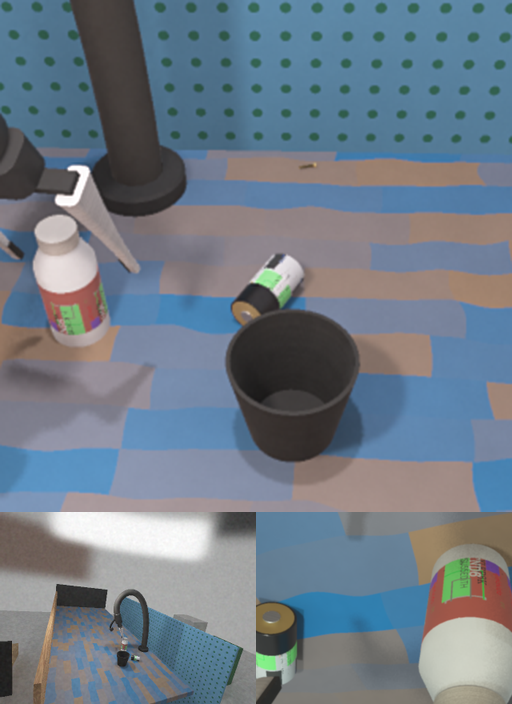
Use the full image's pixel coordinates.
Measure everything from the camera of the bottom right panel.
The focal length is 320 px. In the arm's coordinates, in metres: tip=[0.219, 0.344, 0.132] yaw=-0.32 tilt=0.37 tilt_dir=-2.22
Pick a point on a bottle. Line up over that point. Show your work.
Bottle: pixel (470, 650)
Where the gripper would land: (427, 540)
Error right in the image ≈ 0.026 m
Error up in the image ≈ -0.004 m
Image right, in the arm's axes = (cos(yaw), sin(yaw)) = (cos(-0.32), sin(-0.32)) = (0.949, -0.315)
Image up, in the arm's axes = (-sin(yaw), cos(yaw)) = (0.315, 0.949)
Move = error right × image right + error up × image up = 0.026 × (0.949, -0.315) + (-0.004) × (0.315, 0.949) = (0.023, -0.012) m
New position = tip + move = (0.219, 0.344) + (0.023, -0.012) = (0.242, 0.332) m
Length of the move = √(0.023² + (-0.012)²) = 0.026 m
Lined up before moving (within 0.02 m)? 0.026 ≥ 0.02, so no
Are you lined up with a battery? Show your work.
Battery: pixel (272, 640)
Where the gripper would land: (427, 540)
Error right in the image ≈ -0.100 m
Error up in the image ≈ -0.063 m
Image right, in the arm's axes = (cos(yaw), sin(yaw)) = (cos(-0.32), sin(-0.32)) = (0.949, -0.315)
Image up, in the arm's axes = (-sin(yaw), cos(yaw)) = (0.315, 0.949)
Move = error right × image right + error up × image up = -0.100 × (0.949, -0.315) + (-0.063) × (0.315, 0.949) = (-0.115, -0.028) m
New position = tip + move = (0.219, 0.344) + (-0.115, -0.028) = (0.104, 0.316) m
Length of the move = √((-0.115)² + (-0.028)²) = 0.118 m
Lined up (within 0.02 m)? 0.118 ≥ 0.02, so no
